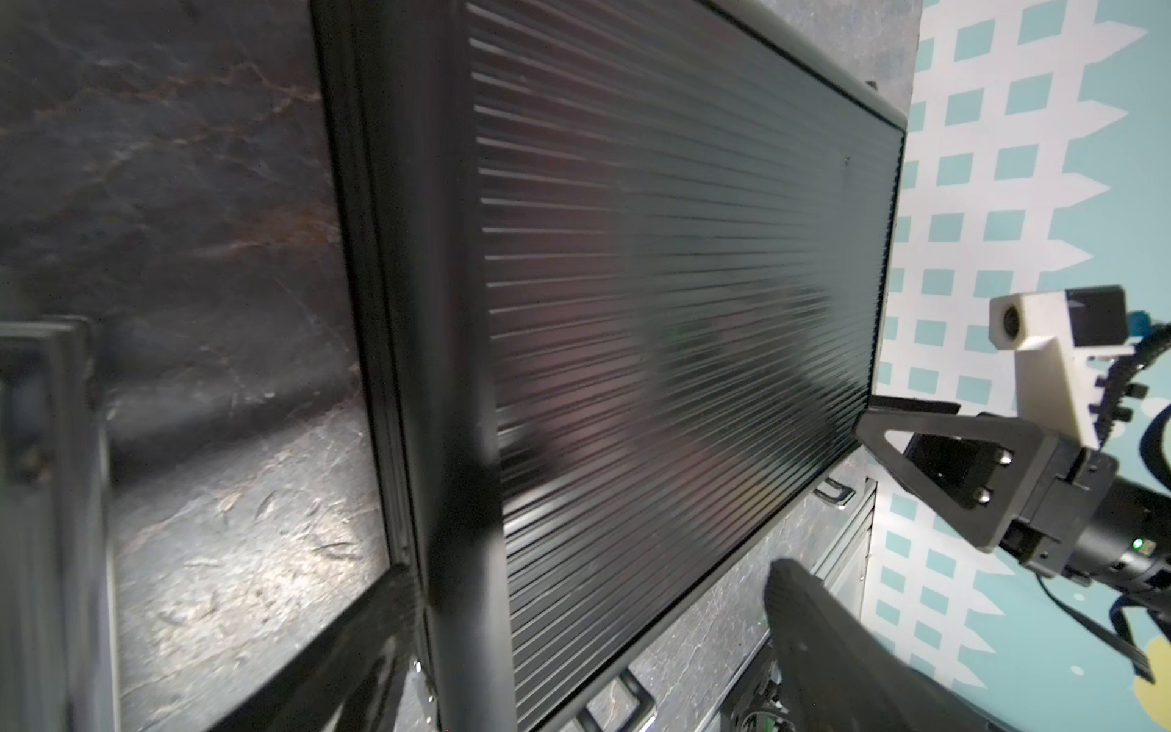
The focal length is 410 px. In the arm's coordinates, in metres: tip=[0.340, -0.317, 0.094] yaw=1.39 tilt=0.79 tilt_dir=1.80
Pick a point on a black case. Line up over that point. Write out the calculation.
Black case: pixel (615, 179)
Going straight down, the gripper lands at: (544, 547)
Offset right in the picture ≈ 0.026 m
Offset up in the picture ≈ 0.090 m
Picture right, in the arm's axes = (cos(yaw), sin(yaw)) = (cos(1.39), sin(1.39)) = (0.180, 0.984)
Picture up, in the arm's axes = (-sin(yaw), cos(yaw)) = (-0.984, 0.180)
Move = offset right * picture right + offset up * picture up = 0.026 * (0.180, 0.984) + 0.090 * (-0.984, 0.180) = (-0.084, 0.042) m
Target = tip + move = (0.340, -0.317) + (-0.084, 0.042) = (0.256, -0.275) m
Distance to move = sqrt((-0.084)^2 + 0.042^2) = 0.094 m
Lined up before the move (within 0.02 m)? 0.094 >= 0.02, so no
